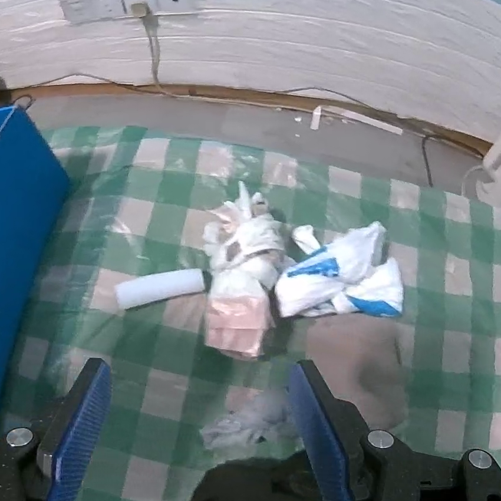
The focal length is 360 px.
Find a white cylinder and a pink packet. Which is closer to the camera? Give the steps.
White cylinder: at (162, 290), depth ≈ 28.2 cm
Pink packet: at (236, 325), depth ≈ 24.4 cm
Comparison: 24.4 < 28.2
Closer: pink packet
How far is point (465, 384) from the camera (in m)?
0.24
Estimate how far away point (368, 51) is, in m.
0.61
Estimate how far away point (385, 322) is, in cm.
27.1
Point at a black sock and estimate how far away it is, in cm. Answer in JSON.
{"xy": [256, 490], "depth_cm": 20.8}
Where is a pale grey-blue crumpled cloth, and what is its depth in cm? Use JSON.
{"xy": [250, 425], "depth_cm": 23.0}
